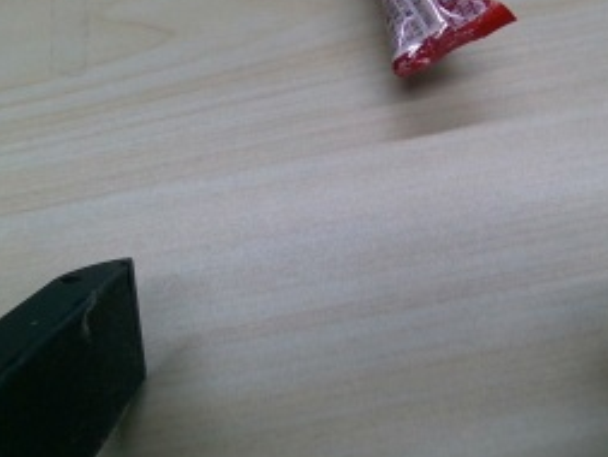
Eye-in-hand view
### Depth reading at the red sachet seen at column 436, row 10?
Roughly 4.5 inches

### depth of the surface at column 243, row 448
Roughly 3.7 inches

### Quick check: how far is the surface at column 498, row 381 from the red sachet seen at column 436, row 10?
Roughly 3.1 inches

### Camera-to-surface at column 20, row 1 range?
Roughly 6.2 inches

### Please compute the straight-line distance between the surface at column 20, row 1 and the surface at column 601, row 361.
Roughly 6.9 inches

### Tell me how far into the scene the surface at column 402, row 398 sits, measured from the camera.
Roughly 3.8 inches

